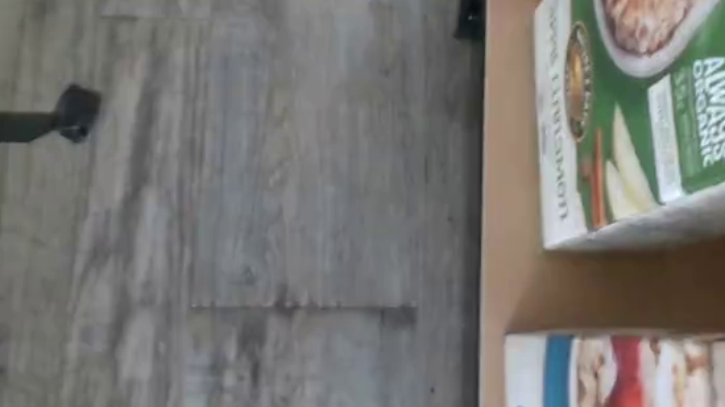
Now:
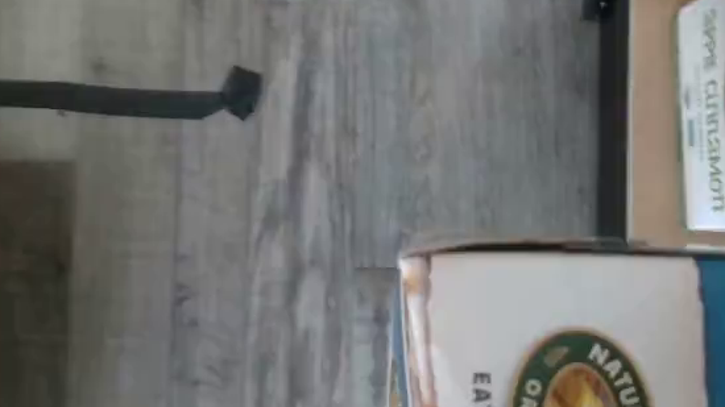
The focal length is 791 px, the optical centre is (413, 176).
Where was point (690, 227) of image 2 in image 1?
[545, 246]
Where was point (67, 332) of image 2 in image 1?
out of view
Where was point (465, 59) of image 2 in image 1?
[329, 80]
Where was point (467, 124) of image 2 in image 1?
[328, 149]
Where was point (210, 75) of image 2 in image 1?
[43, 95]
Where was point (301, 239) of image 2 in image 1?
[132, 274]
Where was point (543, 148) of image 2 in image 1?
[412, 175]
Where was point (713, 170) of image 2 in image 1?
[559, 174]
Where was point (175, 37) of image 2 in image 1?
[9, 53]
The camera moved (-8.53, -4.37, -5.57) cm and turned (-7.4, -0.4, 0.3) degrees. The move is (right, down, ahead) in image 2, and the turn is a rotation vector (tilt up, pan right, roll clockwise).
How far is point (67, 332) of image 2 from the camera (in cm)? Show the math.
In image 1: out of view, so can't triangulate
Depth ≈ 51.6 cm
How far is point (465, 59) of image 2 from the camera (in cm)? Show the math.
In image 1: (329, 80)
Lens distortion: small
With the camera's turn undone = (329, 80) rotated by (7.4, 0.4, -0.3) degrees = (332, -25)
Parallax in x = 332 − 465 = -133 px
Pixels from centre = 332 − 413 = -81 px
Depth = (focal length × move right − pixels from centre × move ahead) / parallax = (791 × (-8.53) − (-81) × (-5.57)) / (-133) = (-6747.23 − 451.17) / (-133) = -7198.4 / (-133) = 54.1 cm
